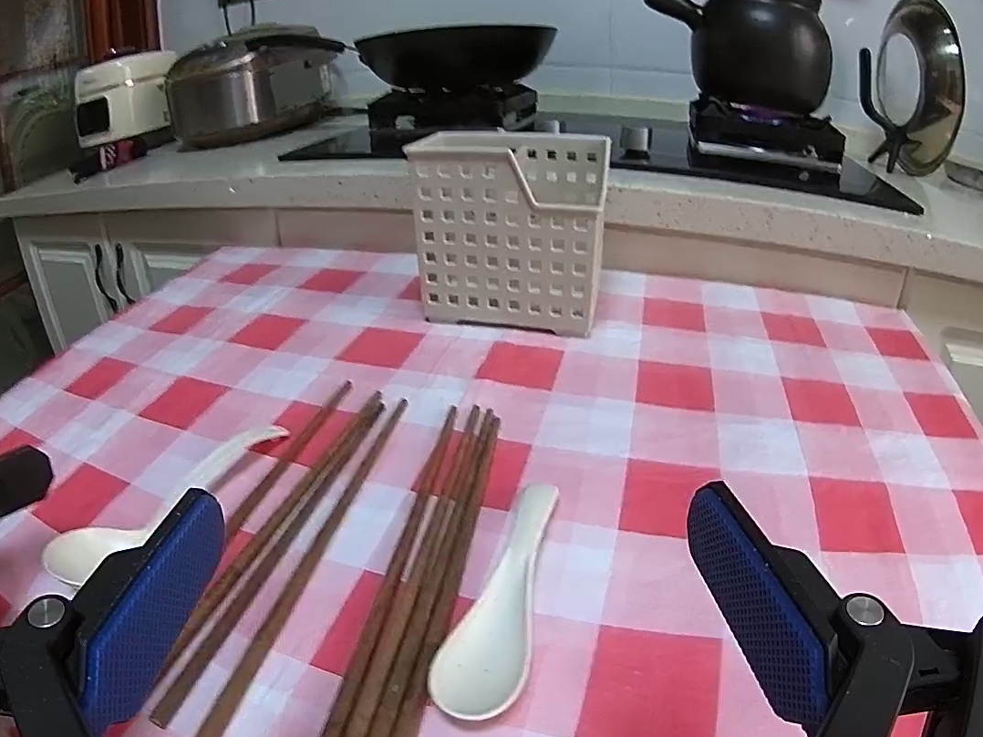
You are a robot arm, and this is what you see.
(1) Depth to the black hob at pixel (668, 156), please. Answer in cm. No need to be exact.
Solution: About 60 centimetres from the camera.
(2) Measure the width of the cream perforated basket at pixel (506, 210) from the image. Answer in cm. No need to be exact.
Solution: About 14 centimetres.
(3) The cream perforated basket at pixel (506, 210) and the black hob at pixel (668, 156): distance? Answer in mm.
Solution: Around 308 millimetres.
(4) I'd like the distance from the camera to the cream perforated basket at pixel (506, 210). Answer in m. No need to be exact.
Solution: Roughly 0.41 metres from the viewpoint.
